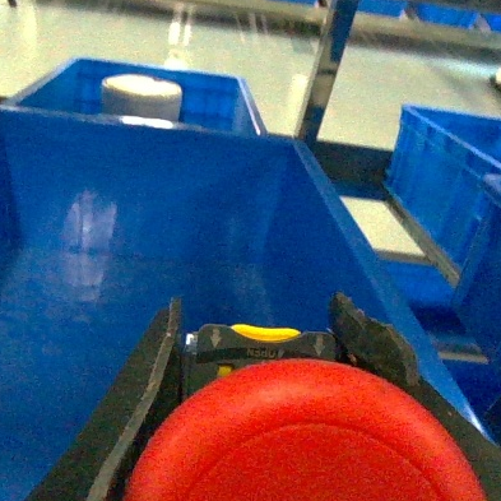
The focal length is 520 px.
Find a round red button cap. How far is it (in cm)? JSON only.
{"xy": [284, 434], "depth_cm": 6.1}
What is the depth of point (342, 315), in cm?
8.0
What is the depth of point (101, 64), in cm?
98.7
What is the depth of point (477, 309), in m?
0.60
